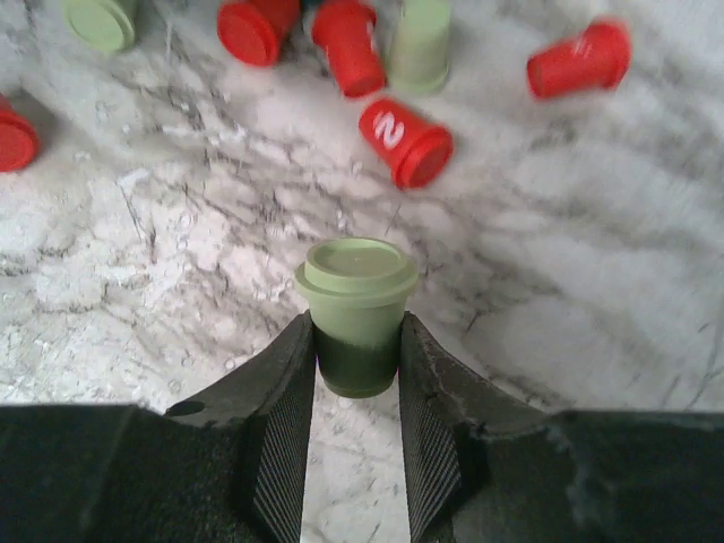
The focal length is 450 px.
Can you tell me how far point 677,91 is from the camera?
9.78 inches

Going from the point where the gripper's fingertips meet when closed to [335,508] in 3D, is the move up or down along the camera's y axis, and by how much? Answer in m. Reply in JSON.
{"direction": "down", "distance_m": 0.085}

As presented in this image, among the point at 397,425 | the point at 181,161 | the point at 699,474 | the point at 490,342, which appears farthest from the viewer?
the point at 181,161

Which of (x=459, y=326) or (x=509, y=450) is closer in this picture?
(x=509, y=450)

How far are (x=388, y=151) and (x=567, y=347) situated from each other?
0.418ft

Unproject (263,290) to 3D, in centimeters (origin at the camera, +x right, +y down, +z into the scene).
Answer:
(-5.0, 0.8, 22.0)

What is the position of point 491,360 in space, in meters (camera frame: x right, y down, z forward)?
(0.060, 0.041, 0.211)

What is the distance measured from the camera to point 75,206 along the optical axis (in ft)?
0.761

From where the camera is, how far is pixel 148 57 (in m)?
0.256

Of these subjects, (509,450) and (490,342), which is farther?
(490,342)

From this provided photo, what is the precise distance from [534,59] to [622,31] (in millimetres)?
42

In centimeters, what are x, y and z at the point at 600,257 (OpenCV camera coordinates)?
(11.9, -0.8, 22.4)

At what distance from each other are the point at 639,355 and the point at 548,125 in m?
0.129

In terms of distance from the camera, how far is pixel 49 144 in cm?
24.2

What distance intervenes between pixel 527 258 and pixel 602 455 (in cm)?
20.4

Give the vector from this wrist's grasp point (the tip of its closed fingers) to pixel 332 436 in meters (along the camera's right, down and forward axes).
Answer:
(-0.009, 0.056, 0.054)

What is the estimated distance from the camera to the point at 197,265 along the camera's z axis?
0.224 meters

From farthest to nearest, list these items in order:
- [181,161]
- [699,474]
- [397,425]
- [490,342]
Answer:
[181,161]
[490,342]
[397,425]
[699,474]

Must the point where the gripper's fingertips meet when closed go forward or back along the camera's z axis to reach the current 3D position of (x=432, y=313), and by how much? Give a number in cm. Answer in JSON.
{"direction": "forward", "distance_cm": 6.8}

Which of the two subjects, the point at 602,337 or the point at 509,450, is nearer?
the point at 509,450

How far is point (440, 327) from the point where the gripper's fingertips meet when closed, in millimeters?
79

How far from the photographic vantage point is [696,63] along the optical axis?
25.3 cm

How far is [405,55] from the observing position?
8.81 inches

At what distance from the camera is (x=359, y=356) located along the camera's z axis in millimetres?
129

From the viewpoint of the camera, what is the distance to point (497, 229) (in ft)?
0.748

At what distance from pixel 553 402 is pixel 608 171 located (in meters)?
0.126

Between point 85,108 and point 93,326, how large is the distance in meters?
0.126
